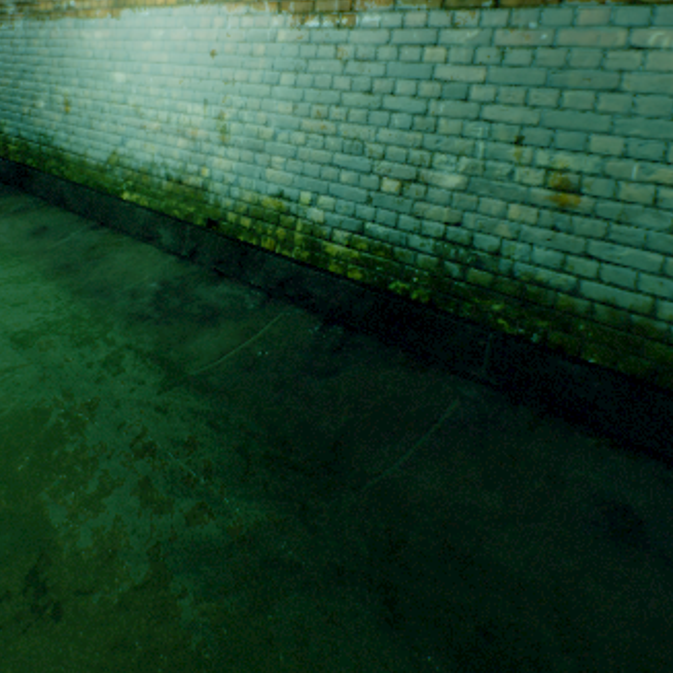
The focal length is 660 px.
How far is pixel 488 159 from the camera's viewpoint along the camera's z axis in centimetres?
332

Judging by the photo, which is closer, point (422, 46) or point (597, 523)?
point (597, 523)

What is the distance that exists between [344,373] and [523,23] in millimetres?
1960

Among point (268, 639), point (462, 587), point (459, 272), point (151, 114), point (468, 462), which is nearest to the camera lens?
point (268, 639)

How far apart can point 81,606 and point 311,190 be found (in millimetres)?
2686

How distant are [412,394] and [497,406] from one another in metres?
0.40

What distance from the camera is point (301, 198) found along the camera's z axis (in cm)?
419

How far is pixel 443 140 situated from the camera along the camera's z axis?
3463 millimetres

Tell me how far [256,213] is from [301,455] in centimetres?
201

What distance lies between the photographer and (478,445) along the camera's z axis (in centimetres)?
312

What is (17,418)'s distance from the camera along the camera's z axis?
10.6 feet

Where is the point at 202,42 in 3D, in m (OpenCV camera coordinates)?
(-1.00, -2.21, 4.57)

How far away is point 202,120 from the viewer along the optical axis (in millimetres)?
4712

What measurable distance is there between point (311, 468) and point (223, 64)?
9.82ft

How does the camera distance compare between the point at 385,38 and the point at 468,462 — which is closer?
the point at 468,462

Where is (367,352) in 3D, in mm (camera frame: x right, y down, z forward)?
(149, 61, 3677)

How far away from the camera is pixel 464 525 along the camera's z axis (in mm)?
2767

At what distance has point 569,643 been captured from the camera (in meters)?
2.34

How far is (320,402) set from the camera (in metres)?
3.44

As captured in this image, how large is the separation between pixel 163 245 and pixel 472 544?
3371 mm

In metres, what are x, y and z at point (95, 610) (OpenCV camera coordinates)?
(-0.79, 0.86, 2.25)

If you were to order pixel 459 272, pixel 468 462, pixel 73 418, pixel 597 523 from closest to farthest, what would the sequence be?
pixel 597 523 < pixel 468 462 < pixel 73 418 < pixel 459 272

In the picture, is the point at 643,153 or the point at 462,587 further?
the point at 643,153
